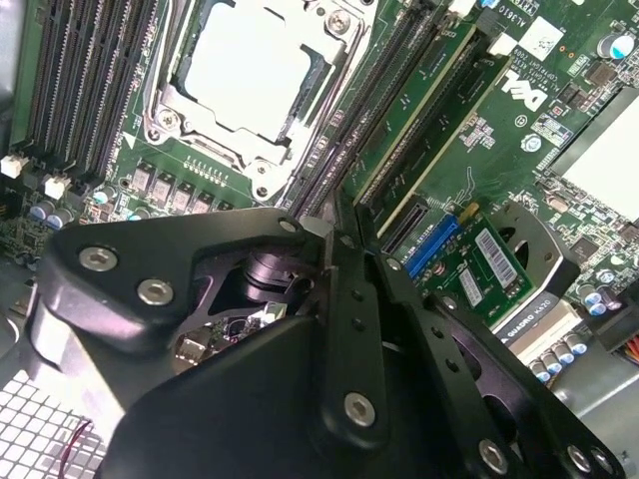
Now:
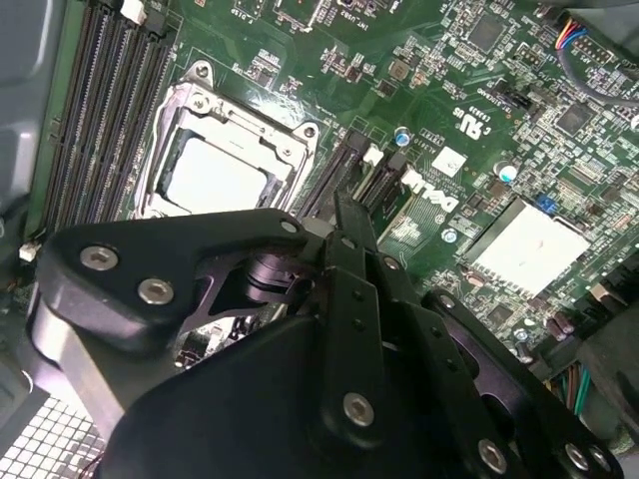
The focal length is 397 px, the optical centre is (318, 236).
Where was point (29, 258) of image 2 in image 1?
[13, 174]
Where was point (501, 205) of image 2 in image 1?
[601, 99]
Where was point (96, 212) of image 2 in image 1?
[96, 118]
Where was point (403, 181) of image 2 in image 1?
[492, 51]
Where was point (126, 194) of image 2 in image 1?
[133, 92]
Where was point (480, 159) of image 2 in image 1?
[582, 33]
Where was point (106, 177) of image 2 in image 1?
[108, 68]
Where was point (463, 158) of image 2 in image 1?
[560, 32]
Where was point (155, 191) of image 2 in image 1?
[169, 83]
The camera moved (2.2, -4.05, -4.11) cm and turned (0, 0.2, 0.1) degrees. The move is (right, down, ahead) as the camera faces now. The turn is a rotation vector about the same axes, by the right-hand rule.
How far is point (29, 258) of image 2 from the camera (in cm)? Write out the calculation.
In image 1: (13, 174)
Lens distortion: small
Corrected for the turn = (13, 174) rotated by (0, -0.2, -0.1) degrees = (11, 174)
Parallax in y = 174 - 258 = -84 px
Pixels from centre = 174 - 236 = -62 px
Depth = (focal length * move down - pixels from centre * move ahead) / parallax = (397 * (-4.05) - (-62) * (-4.11)) / (-84) = (-1607.85 - 254.82) / (-84) = -1862.67 / (-84) = 22.2 cm
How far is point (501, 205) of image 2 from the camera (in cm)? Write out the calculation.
In image 1: (601, 99)
Lens distortion: small
Corrected for the turn = (601, 99) rotated by (0, -0.2, -0.1) degrees = (599, 99)
Parallax in y = 99 - 205 = -106 px
Pixels from centre = 99 - 236 = -137 px
Depth = (focal length * move down - pixels from centre * move ahead) / parallax = (397 * (-4.05) - (-137) * (-4.11)) / (-106) = (-1607.85 - 563.07) / (-106) = -2170.92 / (-106) = 20.5 cm
